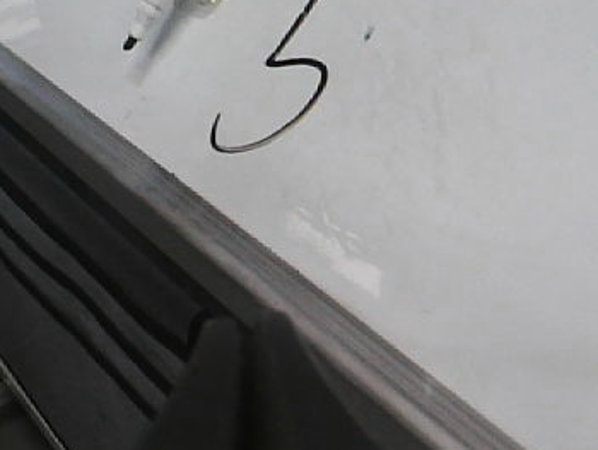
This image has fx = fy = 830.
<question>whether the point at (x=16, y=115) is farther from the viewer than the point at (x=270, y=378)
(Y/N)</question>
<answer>Y</answer>
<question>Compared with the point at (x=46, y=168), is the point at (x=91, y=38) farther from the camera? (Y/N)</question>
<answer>N</answer>
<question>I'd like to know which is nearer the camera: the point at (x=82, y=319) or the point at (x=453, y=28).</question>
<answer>point at (x=453, y=28)</answer>
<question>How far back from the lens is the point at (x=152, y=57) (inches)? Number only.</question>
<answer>16.4</answer>
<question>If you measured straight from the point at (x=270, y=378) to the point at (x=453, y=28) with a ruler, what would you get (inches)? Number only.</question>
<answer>10.2</answer>
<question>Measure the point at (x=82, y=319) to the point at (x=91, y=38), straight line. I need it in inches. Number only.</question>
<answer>9.1</answer>
